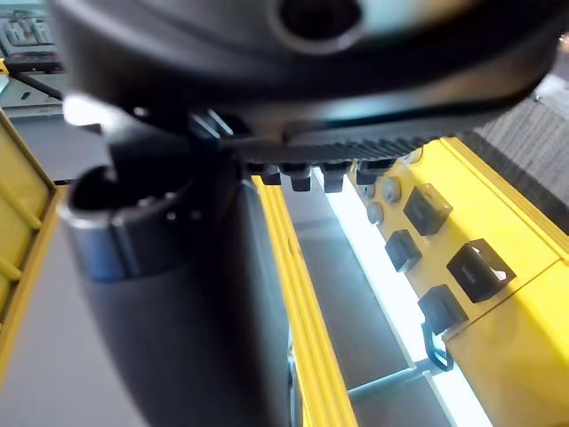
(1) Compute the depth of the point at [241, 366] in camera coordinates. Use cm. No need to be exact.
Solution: 6 cm
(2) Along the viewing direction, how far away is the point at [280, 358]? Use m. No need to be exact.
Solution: 0.08 m
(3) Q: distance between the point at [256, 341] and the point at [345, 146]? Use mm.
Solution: 52 mm
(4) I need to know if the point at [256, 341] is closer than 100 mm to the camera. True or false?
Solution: True
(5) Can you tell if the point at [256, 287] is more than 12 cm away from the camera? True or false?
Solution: False
